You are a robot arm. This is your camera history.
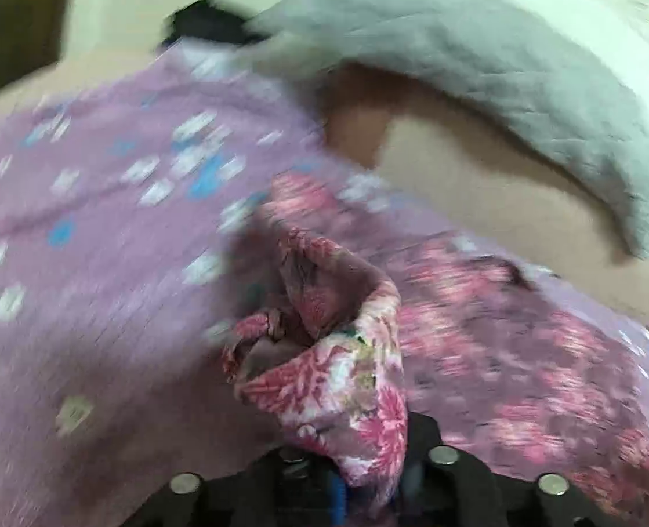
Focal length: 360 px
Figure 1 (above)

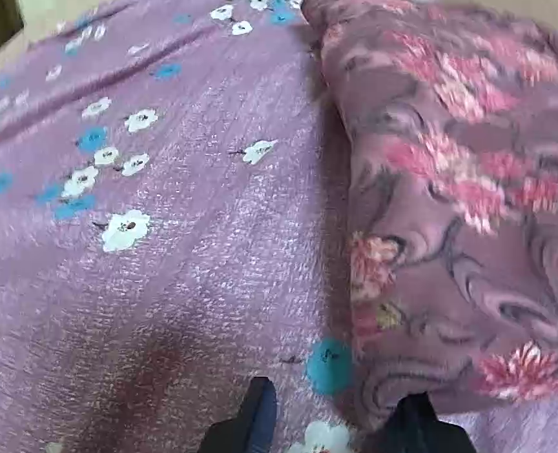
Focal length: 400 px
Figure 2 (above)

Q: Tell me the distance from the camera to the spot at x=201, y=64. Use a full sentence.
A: The distance between the lens and the spot at x=201, y=64 is 297 millimeters.
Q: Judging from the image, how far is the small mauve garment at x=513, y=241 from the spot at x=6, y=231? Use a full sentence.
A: The estimated distance from the spot at x=6, y=231 to the small mauve garment at x=513, y=241 is 243 millimeters.
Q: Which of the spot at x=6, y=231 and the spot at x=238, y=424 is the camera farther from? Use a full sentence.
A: Of the spot at x=6, y=231 and the spot at x=238, y=424, the one farther from the camera is the spot at x=6, y=231.
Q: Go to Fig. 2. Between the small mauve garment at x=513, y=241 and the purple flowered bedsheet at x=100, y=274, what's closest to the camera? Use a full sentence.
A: Of the two, the small mauve garment at x=513, y=241 and the purple flowered bedsheet at x=100, y=274, the one nearest the camera is the small mauve garment.
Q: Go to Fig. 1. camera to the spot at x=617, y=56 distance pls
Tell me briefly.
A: The spot at x=617, y=56 is at a depth of 469 millimeters.
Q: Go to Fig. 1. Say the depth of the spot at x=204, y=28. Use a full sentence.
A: The estimated depth of the spot at x=204, y=28 from the camera is 544 millimeters.
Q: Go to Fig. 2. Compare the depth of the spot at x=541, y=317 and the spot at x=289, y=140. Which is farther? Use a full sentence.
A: Of the spot at x=541, y=317 and the spot at x=289, y=140, the one sitting further away is the spot at x=289, y=140.
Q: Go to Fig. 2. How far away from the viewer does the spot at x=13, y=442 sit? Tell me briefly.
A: The depth of the spot at x=13, y=442 is 111 millimeters.
